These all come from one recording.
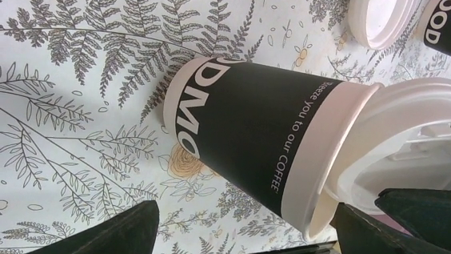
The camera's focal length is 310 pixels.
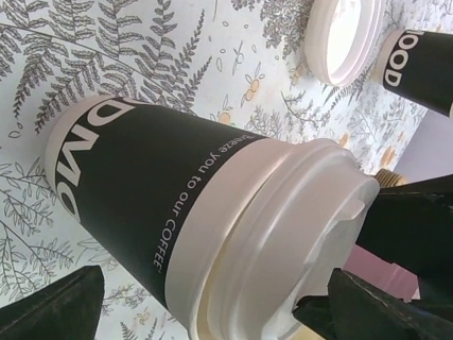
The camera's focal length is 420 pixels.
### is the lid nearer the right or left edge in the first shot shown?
right

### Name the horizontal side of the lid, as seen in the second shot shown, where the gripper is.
left

